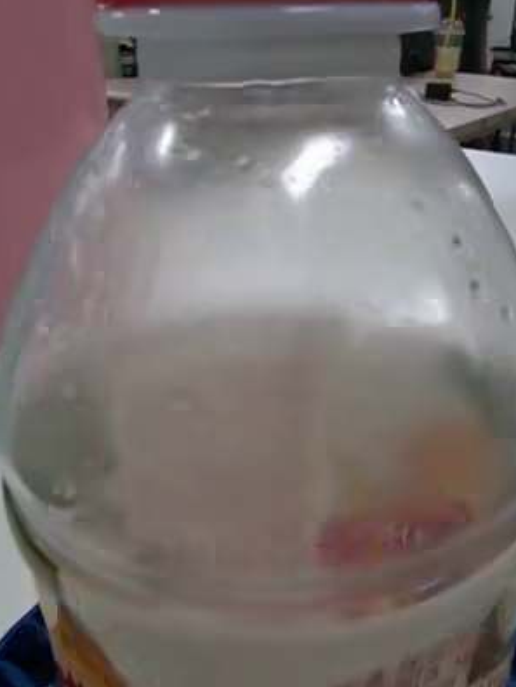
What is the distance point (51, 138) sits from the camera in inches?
14.44

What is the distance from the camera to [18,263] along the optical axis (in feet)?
1.254

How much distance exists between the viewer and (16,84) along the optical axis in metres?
0.343

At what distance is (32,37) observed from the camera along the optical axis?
1.117 ft

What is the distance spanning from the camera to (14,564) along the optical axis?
250 millimetres

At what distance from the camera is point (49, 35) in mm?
348

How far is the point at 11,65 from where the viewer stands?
339 millimetres

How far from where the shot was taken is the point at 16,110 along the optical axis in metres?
0.348
